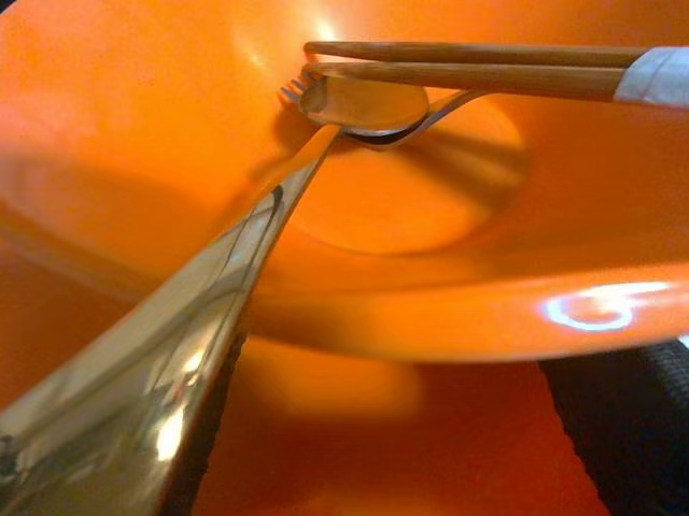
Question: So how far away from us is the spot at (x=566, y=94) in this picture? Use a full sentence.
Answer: Relative to the camera, the spot at (x=566, y=94) sits at a depth of 8.8 cm.

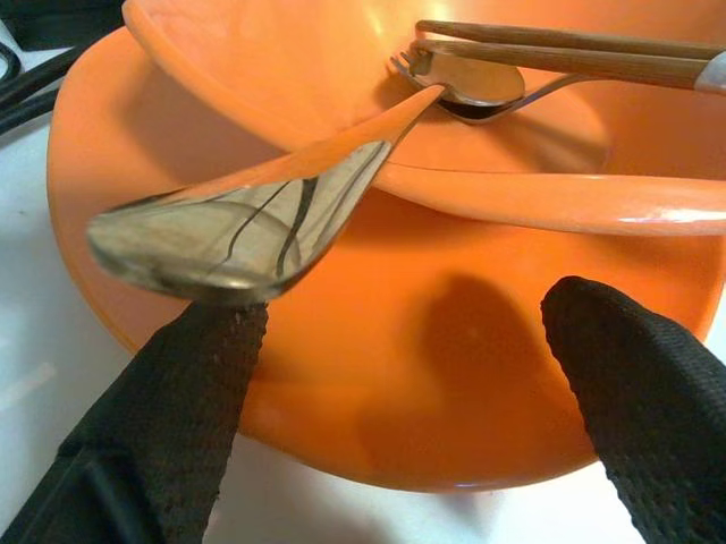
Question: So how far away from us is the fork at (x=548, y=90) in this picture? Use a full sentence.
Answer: Relative to the camera, the fork at (x=548, y=90) sits at a depth of 14.8 cm.

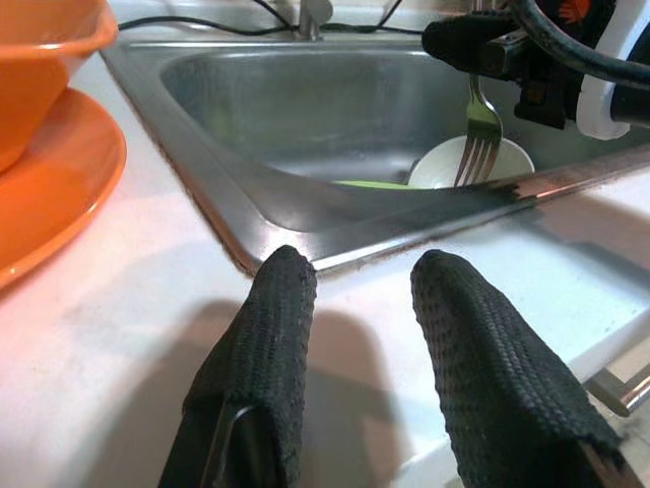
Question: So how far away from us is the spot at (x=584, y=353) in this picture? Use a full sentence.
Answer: Relative to the camera, the spot at (x=584, y=353) sits at a depth of 14.2 cm.

